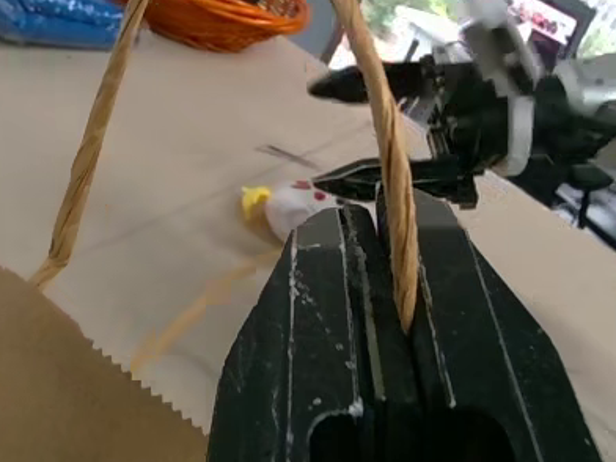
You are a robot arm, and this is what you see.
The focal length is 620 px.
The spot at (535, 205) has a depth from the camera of 69.0 centimetres.
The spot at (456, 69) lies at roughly 32.9 centimetres from the camera.
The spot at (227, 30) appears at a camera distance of 58.5 centimetres.
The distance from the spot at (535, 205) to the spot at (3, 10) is 55.3 centimetres.
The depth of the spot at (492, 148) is 32.3 centimetres.
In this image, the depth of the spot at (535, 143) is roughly 33.0 centimetres.
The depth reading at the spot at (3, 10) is 42.3 centimetres.
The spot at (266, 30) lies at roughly 60.9 centimetres from the camera.
